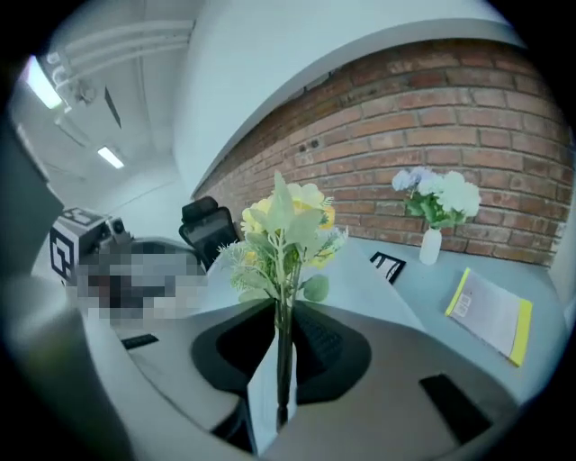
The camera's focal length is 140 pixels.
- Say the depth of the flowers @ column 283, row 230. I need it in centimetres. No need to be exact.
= 12
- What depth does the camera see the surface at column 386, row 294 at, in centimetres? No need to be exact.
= 30
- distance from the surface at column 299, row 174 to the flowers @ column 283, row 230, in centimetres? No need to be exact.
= 60
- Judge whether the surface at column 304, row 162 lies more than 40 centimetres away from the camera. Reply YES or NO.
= YES
